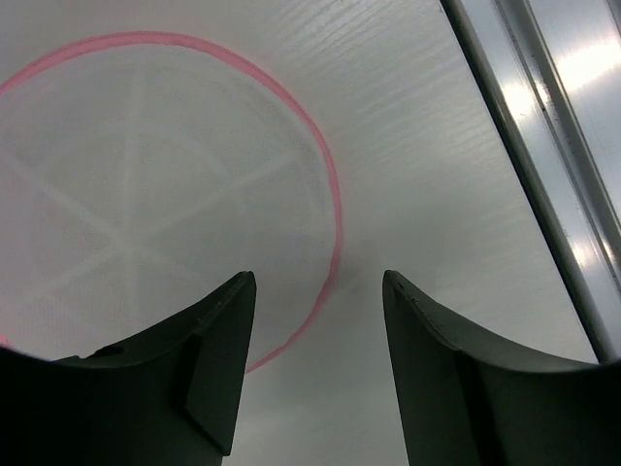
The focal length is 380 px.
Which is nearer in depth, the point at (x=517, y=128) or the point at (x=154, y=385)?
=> point at (x=154, y=385)
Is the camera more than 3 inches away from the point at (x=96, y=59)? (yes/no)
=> Yes.
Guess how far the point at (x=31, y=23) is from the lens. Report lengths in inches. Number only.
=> 6.5
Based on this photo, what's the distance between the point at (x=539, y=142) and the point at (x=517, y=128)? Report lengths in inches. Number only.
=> 0.4
